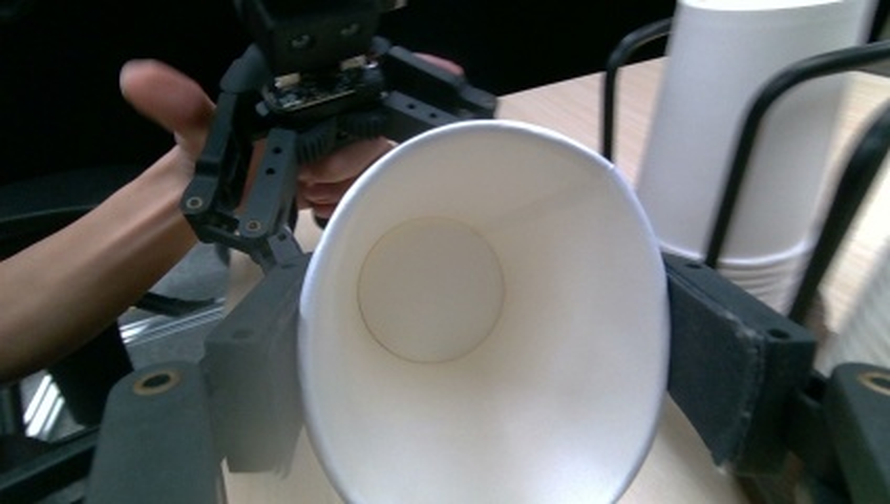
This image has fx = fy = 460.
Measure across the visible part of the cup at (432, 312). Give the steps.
True size ≈ 6.6 cm
Opposite edges: (301, 312), (666, 312)
Size in the image = 666 − 301 = 365 px
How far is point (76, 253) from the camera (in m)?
0.26
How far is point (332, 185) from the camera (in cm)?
22.5
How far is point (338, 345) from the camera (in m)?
0.09
